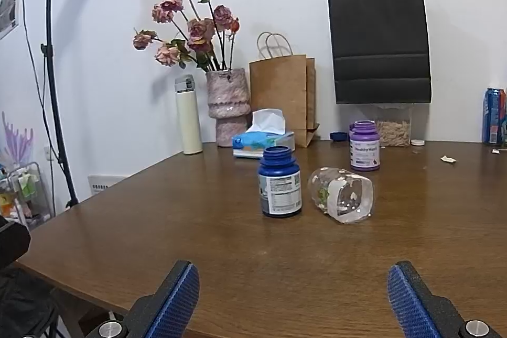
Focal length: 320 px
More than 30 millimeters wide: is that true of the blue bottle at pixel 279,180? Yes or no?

yes

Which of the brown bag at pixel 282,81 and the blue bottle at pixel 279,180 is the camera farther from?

brown bag

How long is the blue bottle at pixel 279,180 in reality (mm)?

103

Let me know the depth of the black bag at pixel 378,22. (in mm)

722

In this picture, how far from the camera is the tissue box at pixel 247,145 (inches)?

31.6

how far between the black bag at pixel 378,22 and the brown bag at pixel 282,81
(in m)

0.322

